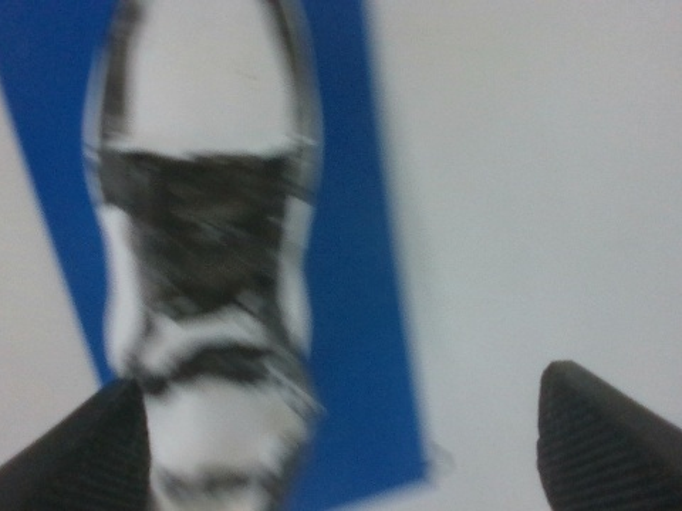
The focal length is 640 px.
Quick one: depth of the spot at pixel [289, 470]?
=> 6.8 in
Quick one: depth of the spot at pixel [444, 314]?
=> 8.2 in
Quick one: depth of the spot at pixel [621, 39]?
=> 7.6 in
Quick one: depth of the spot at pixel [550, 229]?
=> 8.2 in
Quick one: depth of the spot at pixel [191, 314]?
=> 6.0 in
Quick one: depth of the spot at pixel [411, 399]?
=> 8.5 in
